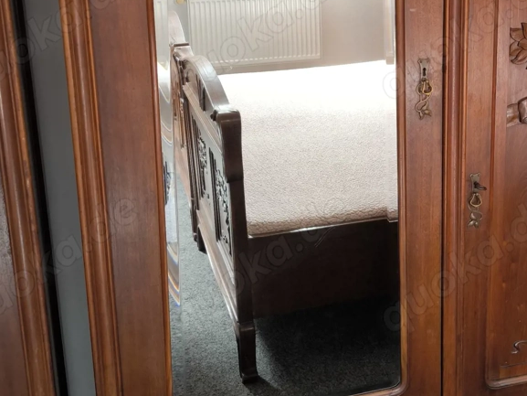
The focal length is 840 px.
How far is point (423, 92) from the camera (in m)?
1.65
